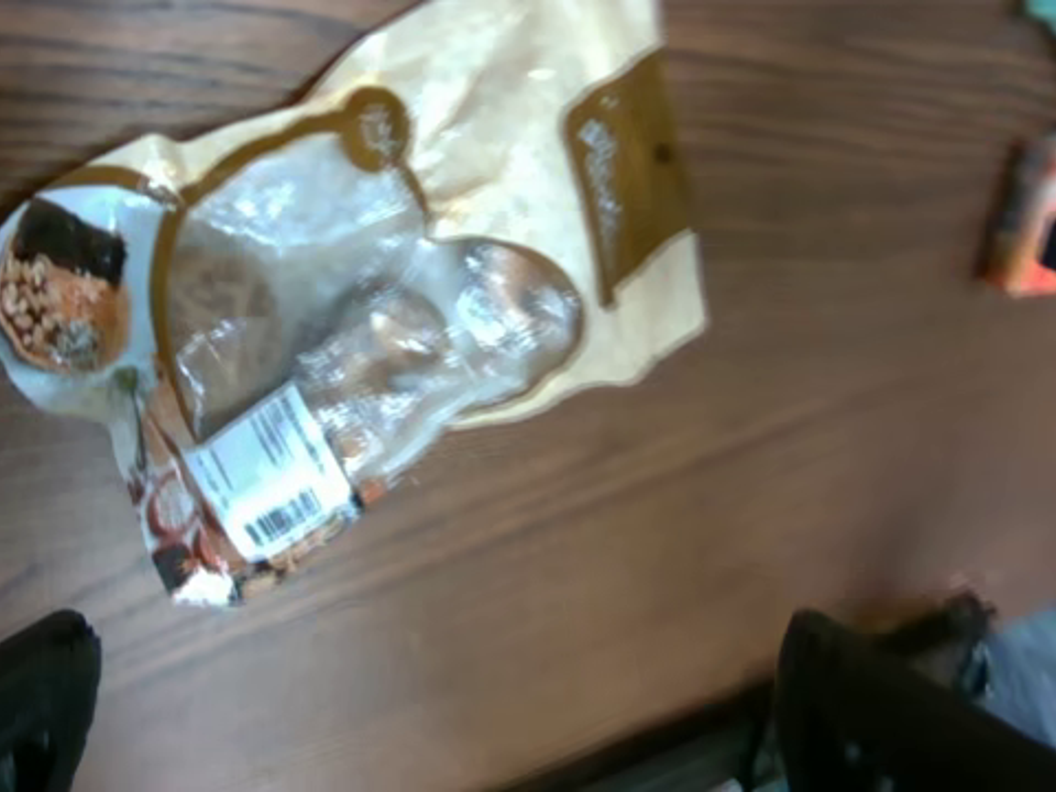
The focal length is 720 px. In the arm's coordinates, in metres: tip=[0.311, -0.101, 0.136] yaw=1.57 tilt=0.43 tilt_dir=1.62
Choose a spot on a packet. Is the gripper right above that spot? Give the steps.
Packet: at (322, 284)
Going straight down, the gripper lands at: (238, 348)
Gap right in the picture ≈ 0.026 m
Gap up in the picture ≈ 0.013 m
Picture right, in the arm's axes = (cos(yaw), sin(yaw)) = (cos(1.57), sin(1.57)) = (0.001, 1.000)
Picture up, in the arm's axes = (-sin(yaw), cos(yaw)) = (-1.000, 0.001)
Move = gap right × picture right + gap up × picture up = 0.026 × (0.001, 1.000) + 0.013 × (-1.000, 0.001) = (-0.013, 0.026) m
Goal = tip + move = (0.311, -0.101) + (-0.013, 0.026) = (0.298, -0.075) m
Length of the move = √((-0.013)² + 0.026²) = 0.029 m
Lined up (within 0.02 m)? 0.029 ≥ 0.02, so no
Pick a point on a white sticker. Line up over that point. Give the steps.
White sticker: at (269, 471)
Going straight down, the gripper lands at: (238, 348)
Gap right in the picture ≈ 0.004 m
Gap up in the picture ≈ -0.038 m
Picture right, in the arm's axes = (cos(yaw), sin(yaw)) = (cos(1.57), sin(1.57)) = (0.001, 1.000)
Picture up, in the arm's axes = (-sin(yaw), cos(yaw)) = (-1.000, 0.001)
Move = gap right × picture right + gap up × picture up = 0.004 × (0.001, 1.000) + (-0.038) × (-1.000, 0.001) = (0.038, 0.004) m
Goal = tip + move = (0.311, -0.101) + (0.038, 0.004) = (0.349, -0.097) m
Length of the move = √(0.038² + 0.004²) = 0.038 m
Lined up before moving (within 0.02 m)? 0.038 ≥ 0.02, so no
